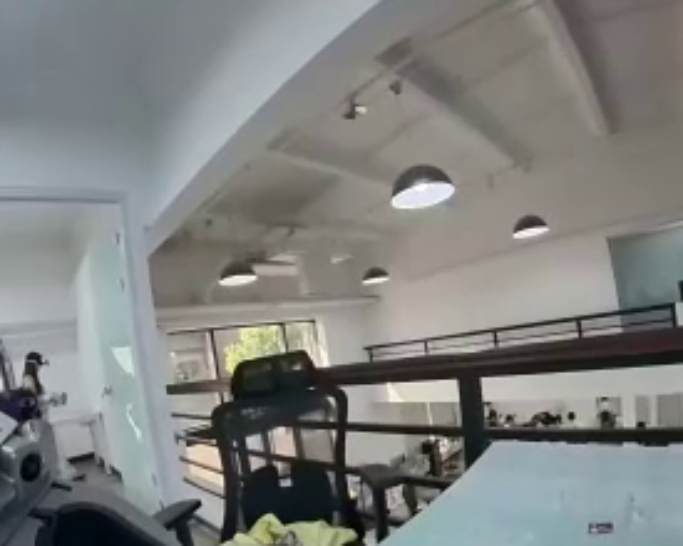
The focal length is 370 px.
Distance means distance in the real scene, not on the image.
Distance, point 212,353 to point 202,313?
approx. 62 centimeters
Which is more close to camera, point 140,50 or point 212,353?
point 140,50
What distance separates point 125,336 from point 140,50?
approx. 219 centimeters
